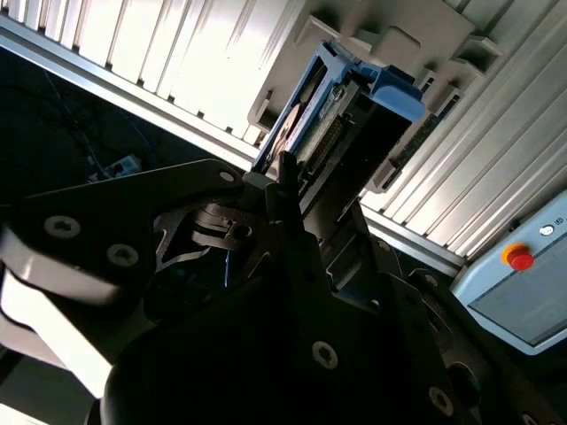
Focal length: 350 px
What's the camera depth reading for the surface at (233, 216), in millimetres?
111 mm
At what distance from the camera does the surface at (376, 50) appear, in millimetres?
264 mm
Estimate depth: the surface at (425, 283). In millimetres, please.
119 mm
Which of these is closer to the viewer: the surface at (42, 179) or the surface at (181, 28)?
the surface at (181, 28)
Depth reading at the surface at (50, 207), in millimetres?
73 mm
